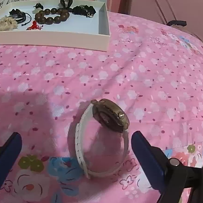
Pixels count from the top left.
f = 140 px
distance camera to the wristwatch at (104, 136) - 16 centimetres
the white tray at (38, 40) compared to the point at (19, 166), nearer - The point at (19, 166)
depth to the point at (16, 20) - 28 centimetres
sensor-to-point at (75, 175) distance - 12 centimetres
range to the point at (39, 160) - 13 centimetres
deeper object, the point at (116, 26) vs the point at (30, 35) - The point at (116, 26)
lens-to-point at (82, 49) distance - 25 centimetres
